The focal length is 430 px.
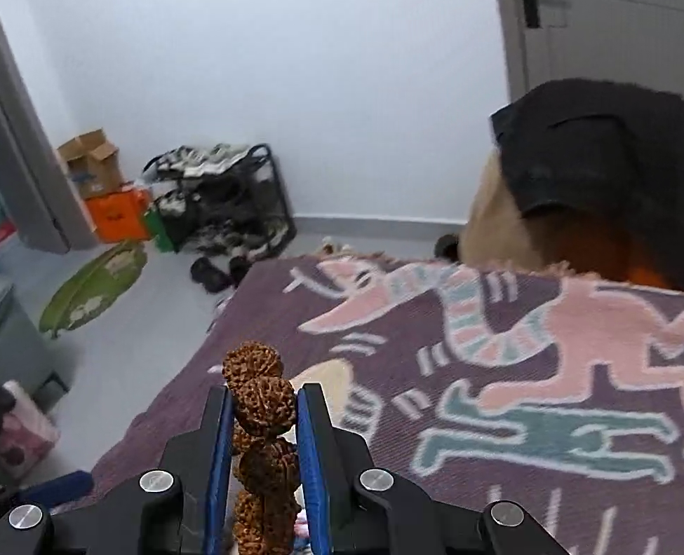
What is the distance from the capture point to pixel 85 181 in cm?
217.8

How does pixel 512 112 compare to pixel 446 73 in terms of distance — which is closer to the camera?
pixel 512 112

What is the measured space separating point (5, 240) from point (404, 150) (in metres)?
3.146

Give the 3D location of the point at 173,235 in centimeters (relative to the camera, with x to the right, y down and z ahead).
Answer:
(-85.9, -22.0, 210.2)

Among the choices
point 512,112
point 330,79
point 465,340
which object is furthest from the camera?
point 330,79

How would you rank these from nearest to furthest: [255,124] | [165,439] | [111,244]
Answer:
[165,439], [255,124], [111,244]

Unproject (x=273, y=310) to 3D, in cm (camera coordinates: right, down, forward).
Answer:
(-7.5, 3.7, 47.5)

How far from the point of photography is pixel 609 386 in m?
0.325

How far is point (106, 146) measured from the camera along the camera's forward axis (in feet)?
6.907

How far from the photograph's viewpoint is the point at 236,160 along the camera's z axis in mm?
1736

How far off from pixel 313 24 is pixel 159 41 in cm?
75.3

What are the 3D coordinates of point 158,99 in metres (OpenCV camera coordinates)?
(-0.860, -0.881, 1.842)

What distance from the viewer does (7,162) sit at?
6.980 ft

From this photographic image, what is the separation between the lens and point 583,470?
27.0cm

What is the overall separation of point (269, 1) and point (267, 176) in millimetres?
777

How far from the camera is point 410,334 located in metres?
0.422

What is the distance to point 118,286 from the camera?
2.004 meters

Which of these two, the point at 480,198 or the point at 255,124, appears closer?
the point at 480,198

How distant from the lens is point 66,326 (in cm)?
179.2

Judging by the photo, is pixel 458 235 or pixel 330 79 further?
pixel 458 235

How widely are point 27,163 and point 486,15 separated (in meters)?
2.619

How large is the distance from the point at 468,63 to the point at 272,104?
822 millimetres

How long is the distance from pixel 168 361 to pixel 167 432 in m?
1.278
